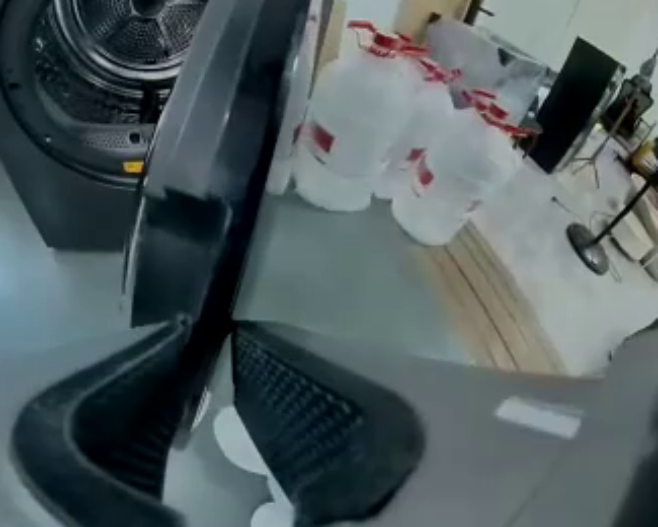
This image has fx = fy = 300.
Q: Check whether the distance from the camera to the surface at (448, 161) exceeds 20 inches.
A: Yep.
Q: what is distance of the surface at (75, 300) to the camera
No need to be exact.
A: 22 inches.
Q: Report the depth value at the surface at (92, 21). No need to be exact.
A: 10 inches.
Q: Compare the depth of the surface at (146, 82) and the surface at (416, 15). Which is farther?
A: The surface at (416, 15).
Q: In three-dimensional space, how far apart are the surface at (363, 209) and the surface at (365, 173)? No need to be exact.
A: 9 inches.
Q: Next, the distance between the surface at (448, 161) and the surface at (75, 300). No need to be exact.
A: 43 inches.
Q: Now find how far the surface at (416, 15) is from the surface at (92, 21). No need to be exact.
A: 60 inches.
